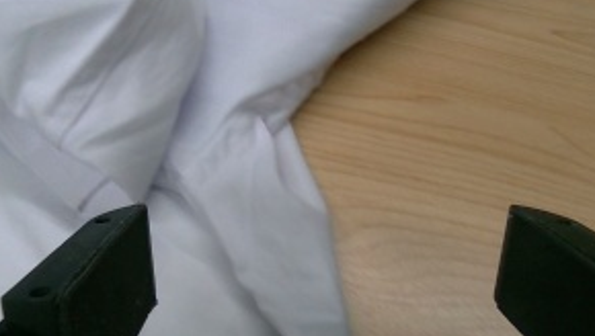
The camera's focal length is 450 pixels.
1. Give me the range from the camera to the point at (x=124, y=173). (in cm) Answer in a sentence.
From the viewpoint of this photo, the point at (x=124, y=173) is 14.5 centimeters away.
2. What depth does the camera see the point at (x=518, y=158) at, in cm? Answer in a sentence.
The camera sees the point at (x=518, y=158) at a depth of 17.6 centimeters.
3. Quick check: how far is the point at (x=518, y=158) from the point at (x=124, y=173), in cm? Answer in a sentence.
The distance from the point at (x=518, y=158) to the point at (x=124, y=173) is 14.6 centimeters.
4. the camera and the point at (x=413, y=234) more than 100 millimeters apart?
yes
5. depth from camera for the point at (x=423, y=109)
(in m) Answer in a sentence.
Relative to the camera, the point at (x=423, y=109) sits at a depth of 0.191 meters.
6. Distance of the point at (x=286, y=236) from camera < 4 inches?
no
